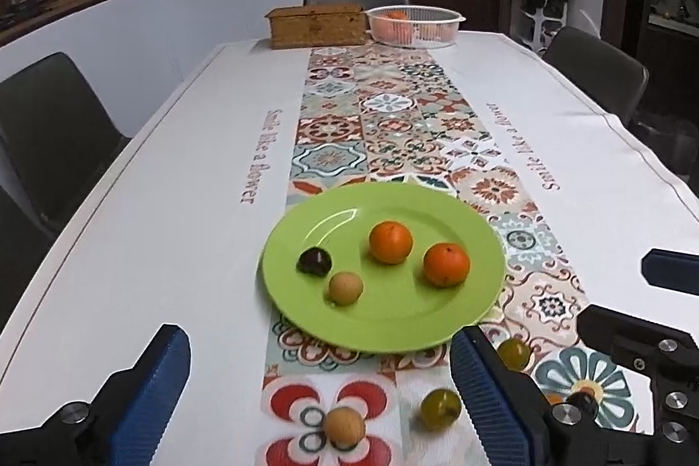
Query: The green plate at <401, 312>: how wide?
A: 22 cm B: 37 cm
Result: A
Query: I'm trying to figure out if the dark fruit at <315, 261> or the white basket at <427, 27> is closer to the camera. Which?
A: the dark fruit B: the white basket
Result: A
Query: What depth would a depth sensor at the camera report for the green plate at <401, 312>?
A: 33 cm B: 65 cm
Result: A
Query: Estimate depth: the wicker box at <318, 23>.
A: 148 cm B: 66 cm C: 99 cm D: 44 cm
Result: C
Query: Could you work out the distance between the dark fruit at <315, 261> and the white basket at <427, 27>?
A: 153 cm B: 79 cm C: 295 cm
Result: B
